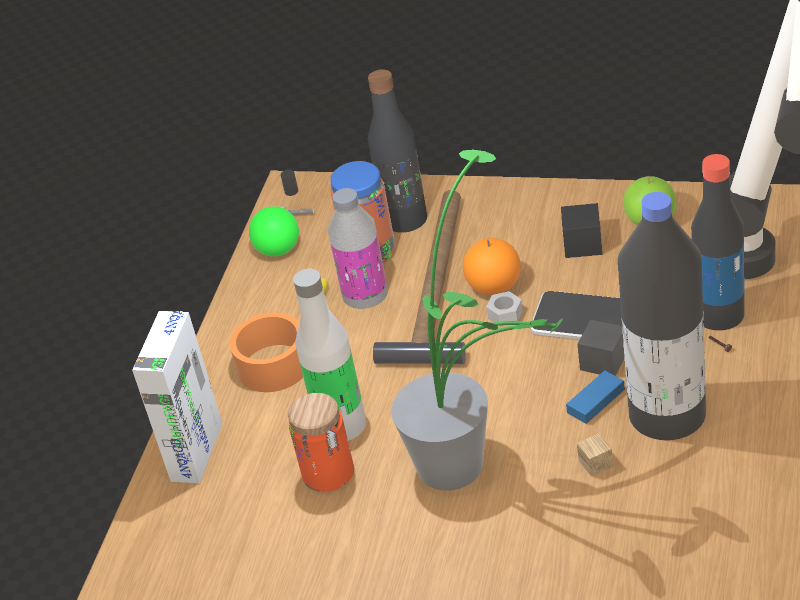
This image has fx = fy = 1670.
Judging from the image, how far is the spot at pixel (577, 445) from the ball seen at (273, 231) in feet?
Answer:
1.8
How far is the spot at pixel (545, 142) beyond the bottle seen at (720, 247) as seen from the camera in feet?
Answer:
5.3
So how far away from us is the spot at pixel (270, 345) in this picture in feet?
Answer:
6.9
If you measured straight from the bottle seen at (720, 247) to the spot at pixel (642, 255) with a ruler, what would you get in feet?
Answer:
0.7
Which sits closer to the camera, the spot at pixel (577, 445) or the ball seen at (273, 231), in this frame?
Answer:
spot at pixel (577, 445)
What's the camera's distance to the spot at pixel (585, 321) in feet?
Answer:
6.7
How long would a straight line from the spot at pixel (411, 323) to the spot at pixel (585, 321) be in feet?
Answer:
0.7
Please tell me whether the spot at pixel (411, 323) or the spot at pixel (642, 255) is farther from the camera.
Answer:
spot at pixel (411, 323)
